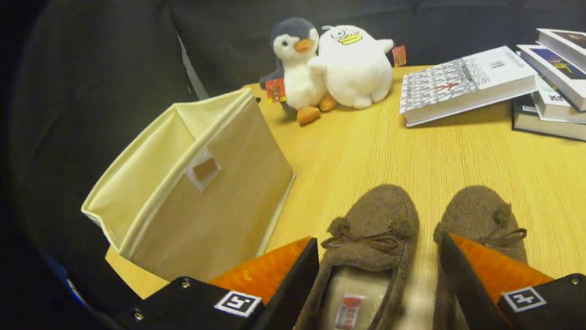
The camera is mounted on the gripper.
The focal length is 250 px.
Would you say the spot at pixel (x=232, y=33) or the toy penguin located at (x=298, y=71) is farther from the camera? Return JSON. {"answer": "spot at pixel (x=232, y=33)"}
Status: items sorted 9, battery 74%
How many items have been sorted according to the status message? 9 items
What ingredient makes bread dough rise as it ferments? Yeast
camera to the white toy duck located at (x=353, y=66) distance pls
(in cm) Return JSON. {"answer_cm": 44.2}
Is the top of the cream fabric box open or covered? Open
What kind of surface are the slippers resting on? A light wood-look tabletop
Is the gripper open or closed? Open
